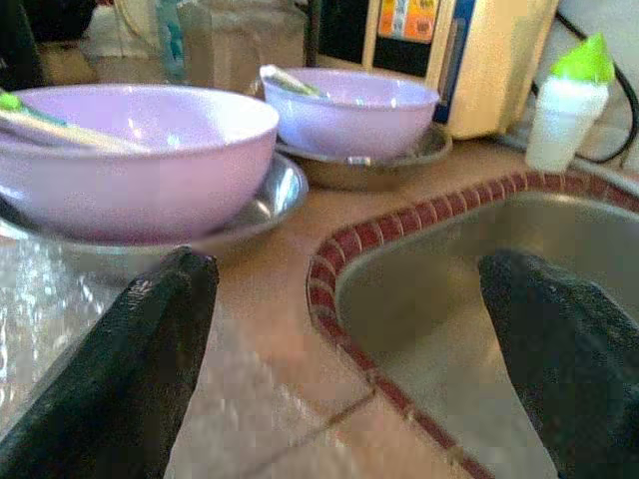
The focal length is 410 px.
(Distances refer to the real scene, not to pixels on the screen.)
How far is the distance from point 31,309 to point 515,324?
0.605 feet

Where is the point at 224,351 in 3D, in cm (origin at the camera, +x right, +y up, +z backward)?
(-3.7, -4.6, -15.8)

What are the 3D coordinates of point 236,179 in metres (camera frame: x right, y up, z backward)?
(-0.036, 0.024, -0.176)

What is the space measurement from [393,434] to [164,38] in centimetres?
62.9

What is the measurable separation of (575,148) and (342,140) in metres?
0.227

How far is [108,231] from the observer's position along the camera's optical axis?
16.5cm

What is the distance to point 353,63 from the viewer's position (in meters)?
0.434

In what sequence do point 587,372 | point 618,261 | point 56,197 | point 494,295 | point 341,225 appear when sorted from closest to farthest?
point 587,372, point 494,295, point 56,197, point 341,225, point 618,261

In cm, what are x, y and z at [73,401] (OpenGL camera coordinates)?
(-3.2, -2.2, -5.1)

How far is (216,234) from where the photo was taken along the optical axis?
0.669ft

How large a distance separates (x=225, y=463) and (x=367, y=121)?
0.219 m

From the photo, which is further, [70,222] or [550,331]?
[70,222]

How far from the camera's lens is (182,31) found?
0.429 metres

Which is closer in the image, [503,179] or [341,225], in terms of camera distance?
[341,225]

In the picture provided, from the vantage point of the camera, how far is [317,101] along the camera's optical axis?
10.48 inches

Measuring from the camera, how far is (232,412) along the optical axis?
0.443ft

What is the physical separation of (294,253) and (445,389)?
19.9 cm

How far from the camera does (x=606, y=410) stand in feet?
0.199

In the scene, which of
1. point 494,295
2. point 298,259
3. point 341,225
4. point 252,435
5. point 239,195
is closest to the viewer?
point 494,295

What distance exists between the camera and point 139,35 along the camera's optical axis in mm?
718

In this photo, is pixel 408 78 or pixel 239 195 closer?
pixel 239 195

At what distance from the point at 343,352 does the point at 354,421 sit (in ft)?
0.103

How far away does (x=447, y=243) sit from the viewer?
1.018 ft
